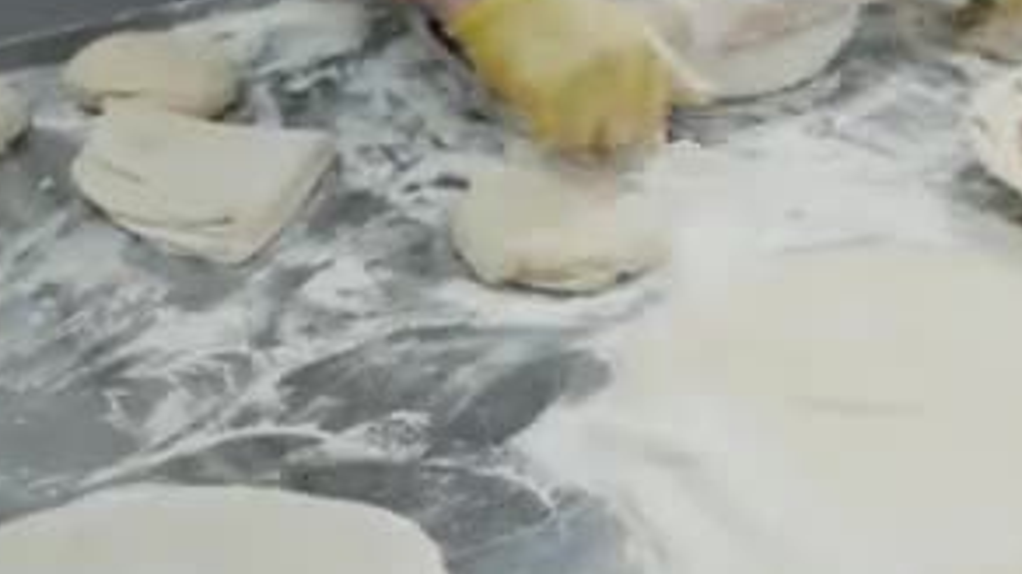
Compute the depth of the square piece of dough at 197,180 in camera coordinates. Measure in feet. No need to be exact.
approximately 6 feet
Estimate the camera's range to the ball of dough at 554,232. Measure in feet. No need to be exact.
approximately 6 feet
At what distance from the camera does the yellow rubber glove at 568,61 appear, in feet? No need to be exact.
approximately 6 feet
